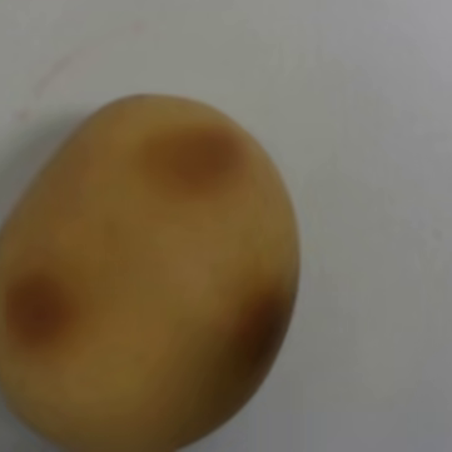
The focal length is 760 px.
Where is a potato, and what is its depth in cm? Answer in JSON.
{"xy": [143, 273], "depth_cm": 12.6}
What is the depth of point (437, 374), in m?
0.19
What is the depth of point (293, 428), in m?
0.19
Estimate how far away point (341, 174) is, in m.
0.19
